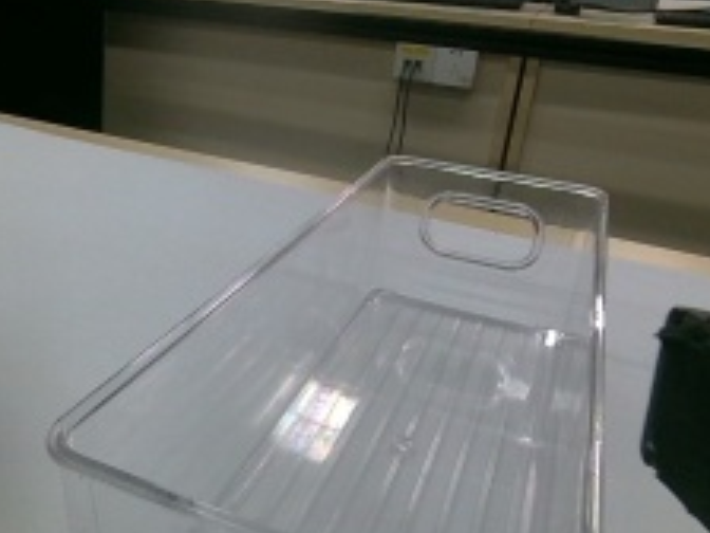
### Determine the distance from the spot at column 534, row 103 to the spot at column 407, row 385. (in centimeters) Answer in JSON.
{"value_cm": 134.7}

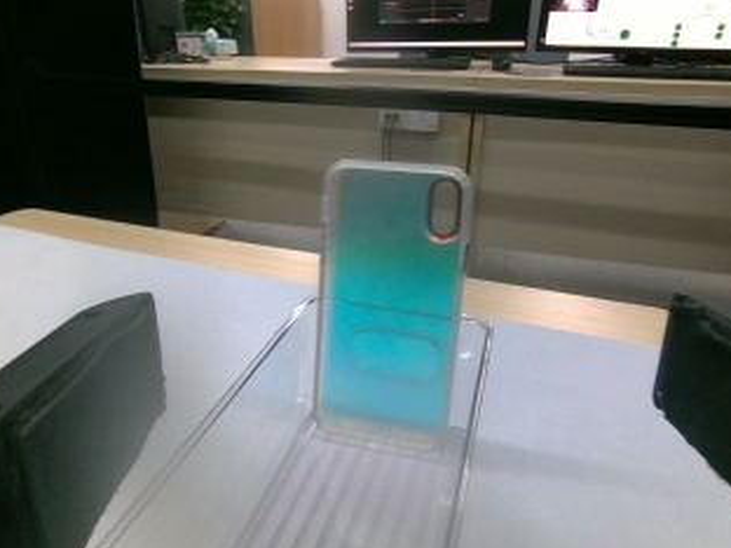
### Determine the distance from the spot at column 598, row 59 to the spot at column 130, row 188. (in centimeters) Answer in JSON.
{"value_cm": 141.5}

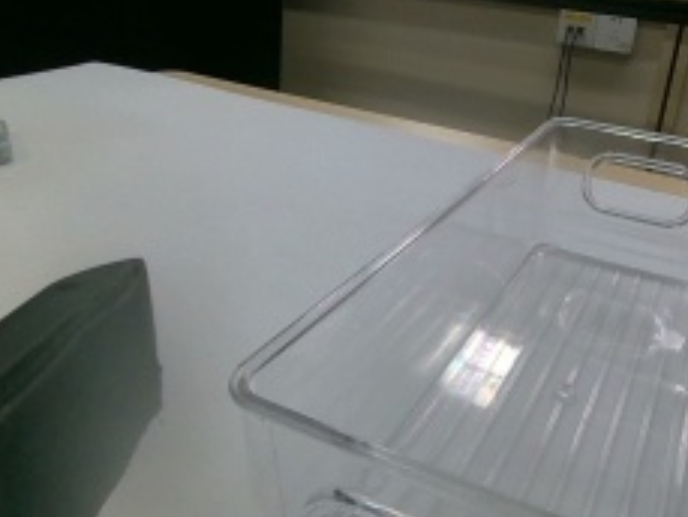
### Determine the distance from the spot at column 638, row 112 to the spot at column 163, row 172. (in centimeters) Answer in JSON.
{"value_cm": 131.2}

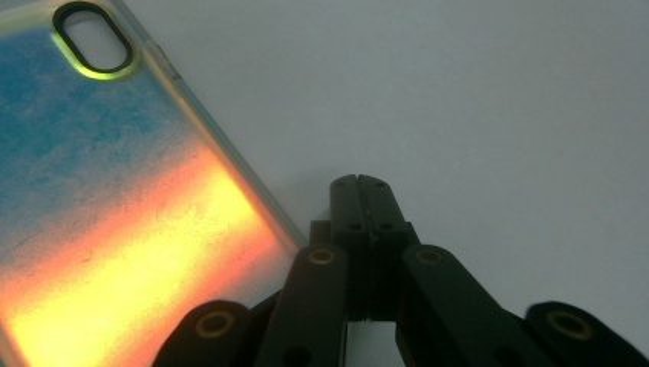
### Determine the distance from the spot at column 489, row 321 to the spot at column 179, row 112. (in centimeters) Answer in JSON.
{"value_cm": 10.9}

